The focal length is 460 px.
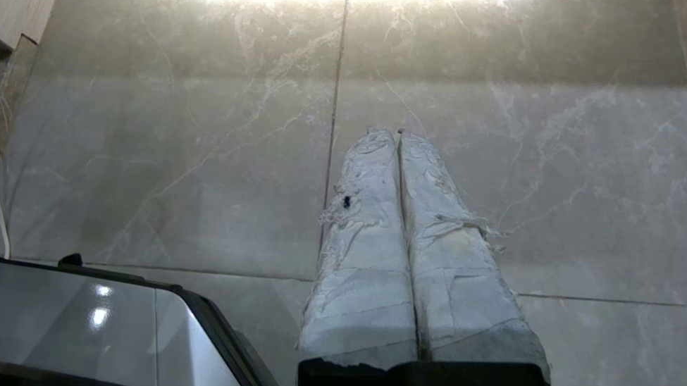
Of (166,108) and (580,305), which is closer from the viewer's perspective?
(580,305)

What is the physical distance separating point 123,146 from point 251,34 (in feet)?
0.956

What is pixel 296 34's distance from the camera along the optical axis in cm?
79.3

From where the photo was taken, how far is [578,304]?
610 millimetres

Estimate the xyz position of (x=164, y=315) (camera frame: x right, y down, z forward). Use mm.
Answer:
(-161, 110, 417)

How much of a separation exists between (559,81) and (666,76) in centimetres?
16.9

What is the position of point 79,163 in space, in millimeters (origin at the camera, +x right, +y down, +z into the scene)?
(-437, -50, 758)

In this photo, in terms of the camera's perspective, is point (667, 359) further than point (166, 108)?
No

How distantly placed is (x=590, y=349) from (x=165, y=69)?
795 millimetres

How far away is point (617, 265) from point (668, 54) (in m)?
0.374

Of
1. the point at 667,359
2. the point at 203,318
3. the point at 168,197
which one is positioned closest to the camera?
the point at 203,318

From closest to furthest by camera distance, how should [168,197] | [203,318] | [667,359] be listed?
[203,318], [667,359], [168,197]

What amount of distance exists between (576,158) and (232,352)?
55.4 centimetres

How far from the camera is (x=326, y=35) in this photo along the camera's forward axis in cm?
78.6

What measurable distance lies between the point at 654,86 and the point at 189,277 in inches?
30.71

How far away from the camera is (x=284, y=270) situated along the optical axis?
668mm

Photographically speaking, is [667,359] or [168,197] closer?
[667,359]

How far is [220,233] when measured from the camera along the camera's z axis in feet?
2.282

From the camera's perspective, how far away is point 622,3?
75.3 centimetres

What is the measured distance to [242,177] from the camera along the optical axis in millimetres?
720

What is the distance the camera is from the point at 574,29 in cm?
74.6

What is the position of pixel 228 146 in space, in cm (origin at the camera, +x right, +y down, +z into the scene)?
(-18.6, -7.6, 73.9)

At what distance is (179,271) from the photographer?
68.5cm
